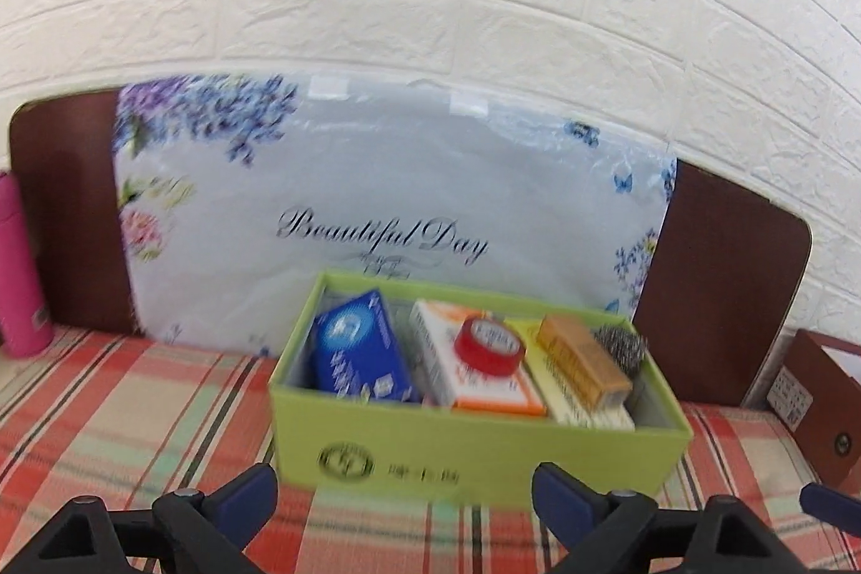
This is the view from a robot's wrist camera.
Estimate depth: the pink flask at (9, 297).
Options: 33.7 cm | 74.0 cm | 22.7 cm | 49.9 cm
33.7 cm
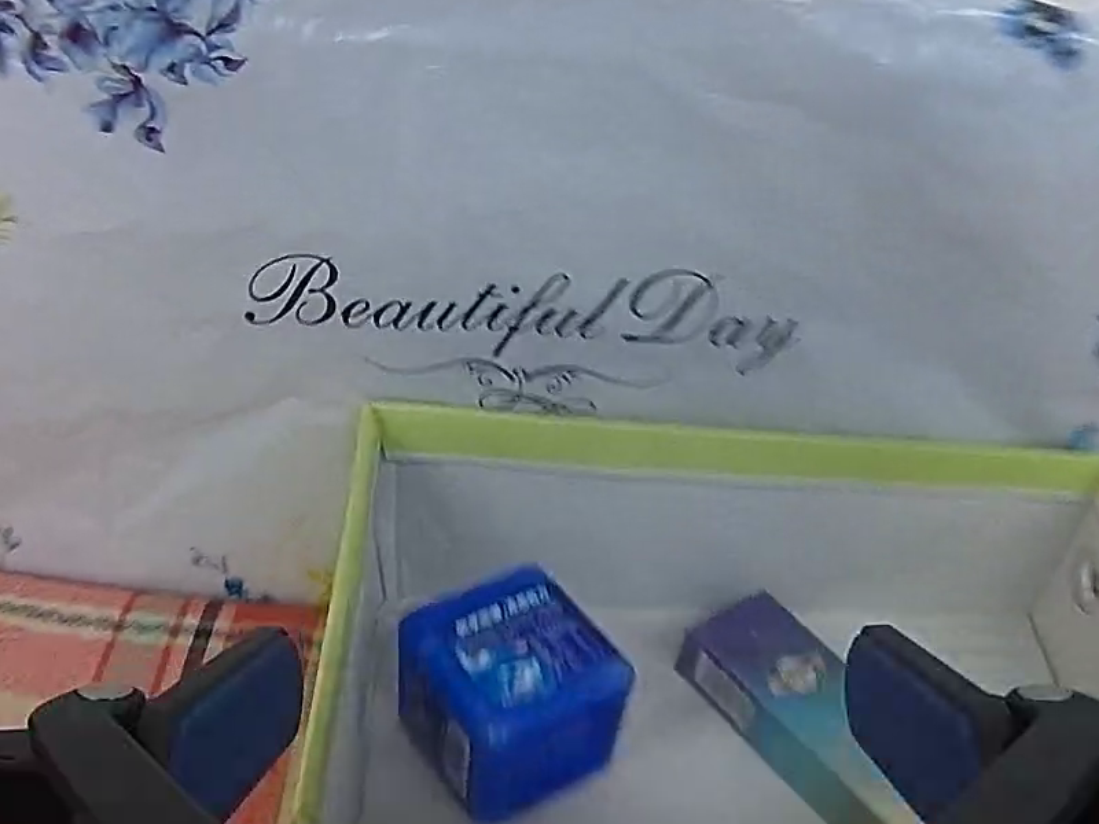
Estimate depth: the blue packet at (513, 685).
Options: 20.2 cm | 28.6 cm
28.6 cm
